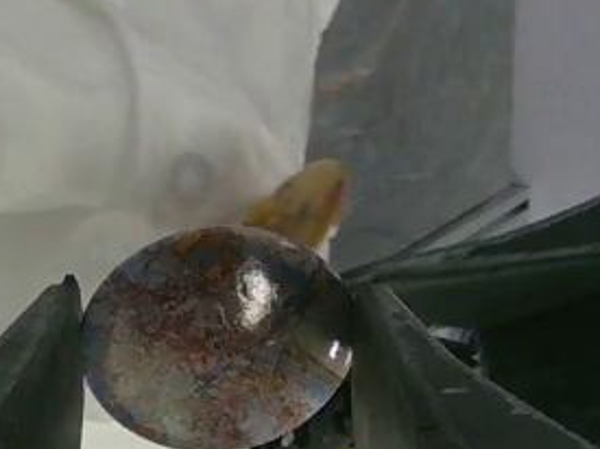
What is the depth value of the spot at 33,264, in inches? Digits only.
7.3
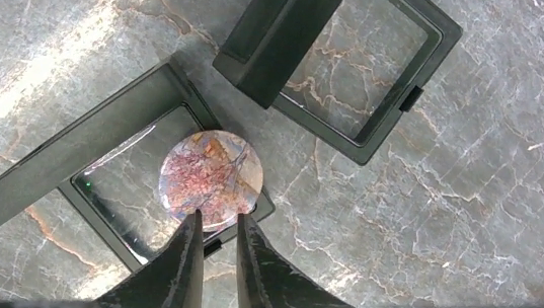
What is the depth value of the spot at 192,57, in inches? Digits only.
7.0
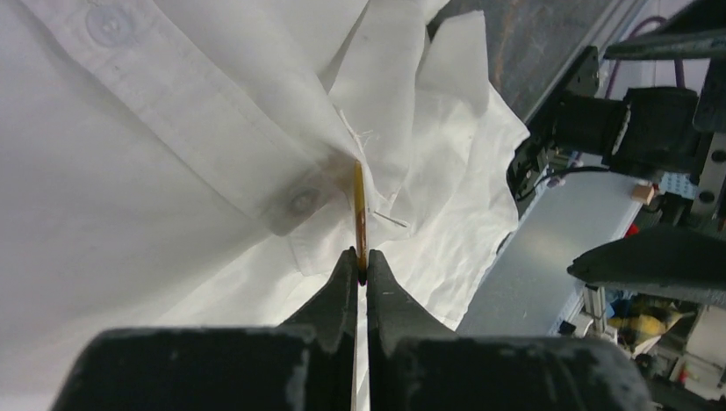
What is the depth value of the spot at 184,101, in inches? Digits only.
6.9
